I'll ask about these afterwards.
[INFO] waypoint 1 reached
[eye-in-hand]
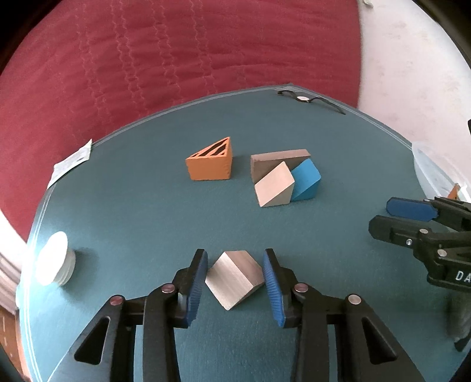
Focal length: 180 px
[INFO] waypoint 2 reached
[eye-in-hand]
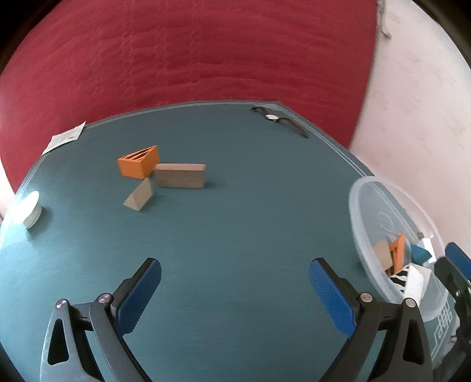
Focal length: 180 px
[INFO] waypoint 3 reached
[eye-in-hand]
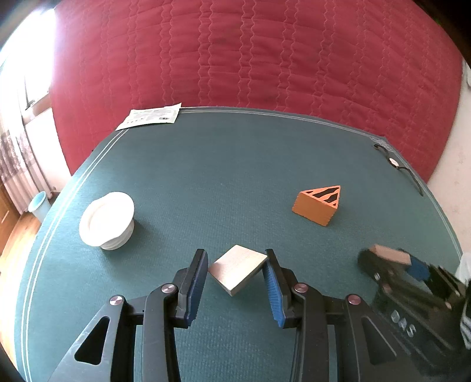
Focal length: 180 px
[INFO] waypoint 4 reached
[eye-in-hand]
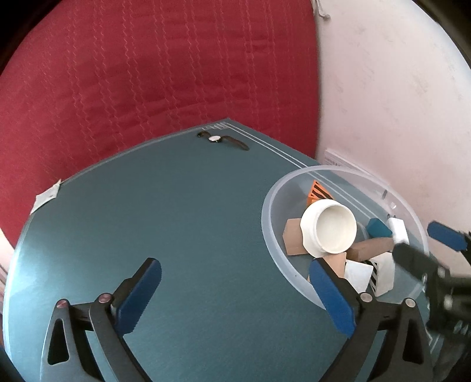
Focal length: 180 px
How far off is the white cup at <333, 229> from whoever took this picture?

approximately 16.5 centimetres

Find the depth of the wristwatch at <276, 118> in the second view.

approximately 39.1 centimetres

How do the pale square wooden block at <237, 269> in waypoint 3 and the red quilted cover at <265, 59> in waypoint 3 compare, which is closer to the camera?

the pale square wooden block

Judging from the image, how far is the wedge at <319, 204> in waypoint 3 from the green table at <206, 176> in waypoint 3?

approximately 13.5 centimetres

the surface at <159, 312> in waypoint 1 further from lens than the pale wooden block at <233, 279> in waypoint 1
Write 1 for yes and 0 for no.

0

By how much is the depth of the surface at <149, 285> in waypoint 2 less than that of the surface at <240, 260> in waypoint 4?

9.7 centimetres

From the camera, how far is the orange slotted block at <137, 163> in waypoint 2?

approximately 19.7 centimetres

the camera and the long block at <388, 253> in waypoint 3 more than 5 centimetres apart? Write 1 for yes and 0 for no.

1

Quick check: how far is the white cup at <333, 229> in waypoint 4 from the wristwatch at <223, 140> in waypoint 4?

approximately 34.7 centimetres

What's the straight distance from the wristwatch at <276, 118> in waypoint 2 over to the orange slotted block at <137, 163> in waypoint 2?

approximately 33.2 centimetres

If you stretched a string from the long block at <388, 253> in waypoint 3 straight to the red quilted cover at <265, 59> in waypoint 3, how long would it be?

approximately 45.4 centimetres

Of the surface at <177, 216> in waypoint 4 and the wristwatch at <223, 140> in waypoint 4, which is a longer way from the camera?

the wristwatch at <223, 140> in waypoint 4

